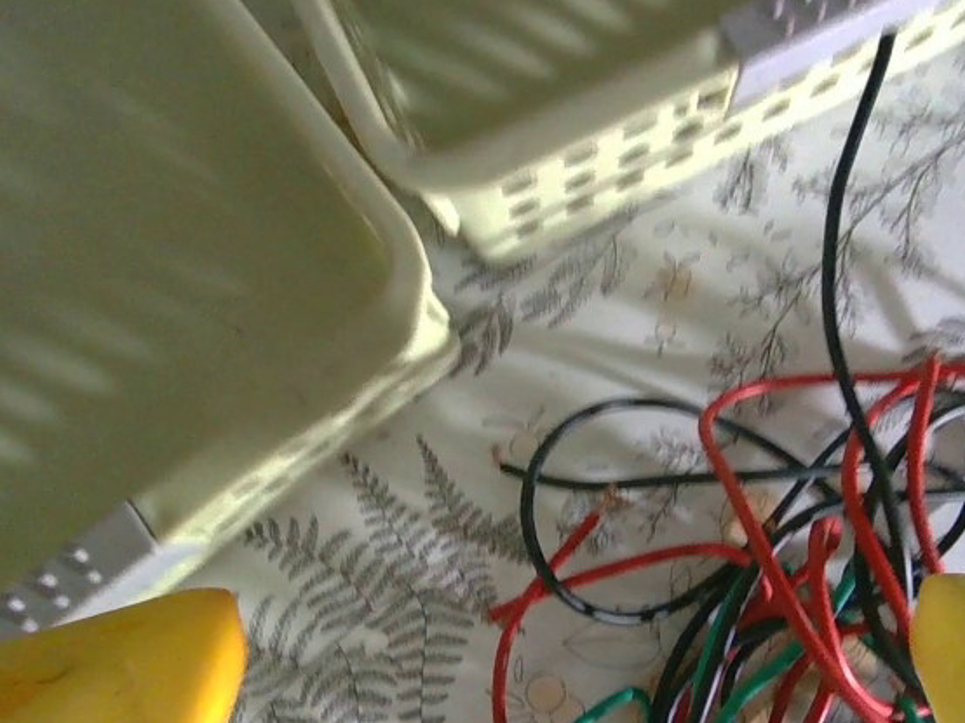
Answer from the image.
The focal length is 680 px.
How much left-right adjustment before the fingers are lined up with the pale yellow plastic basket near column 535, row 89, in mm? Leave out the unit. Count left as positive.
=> 11
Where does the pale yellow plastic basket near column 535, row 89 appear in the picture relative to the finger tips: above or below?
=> above
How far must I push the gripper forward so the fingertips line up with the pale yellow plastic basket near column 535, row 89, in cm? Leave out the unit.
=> 15.2
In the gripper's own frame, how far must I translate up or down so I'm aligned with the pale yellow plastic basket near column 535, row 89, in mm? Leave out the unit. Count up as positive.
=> 58
